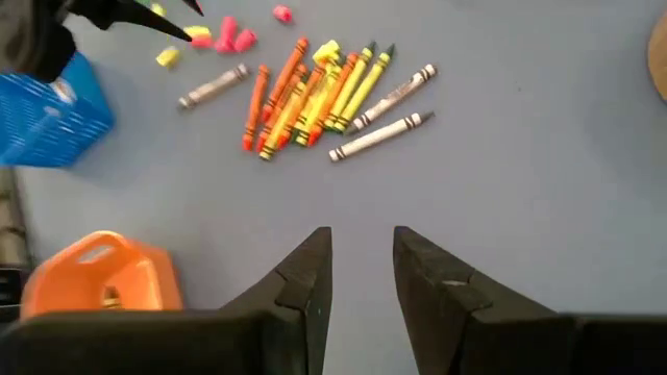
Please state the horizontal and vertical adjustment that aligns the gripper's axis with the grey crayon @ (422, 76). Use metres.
right by 0.061; up by 0.042

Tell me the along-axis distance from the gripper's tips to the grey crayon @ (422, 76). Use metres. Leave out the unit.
0.193

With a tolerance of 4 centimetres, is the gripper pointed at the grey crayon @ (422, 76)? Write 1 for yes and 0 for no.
0

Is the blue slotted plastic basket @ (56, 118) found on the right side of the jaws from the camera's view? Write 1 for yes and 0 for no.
0

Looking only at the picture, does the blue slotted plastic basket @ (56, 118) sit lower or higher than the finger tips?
higher

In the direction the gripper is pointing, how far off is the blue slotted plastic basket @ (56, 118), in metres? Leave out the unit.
0.242

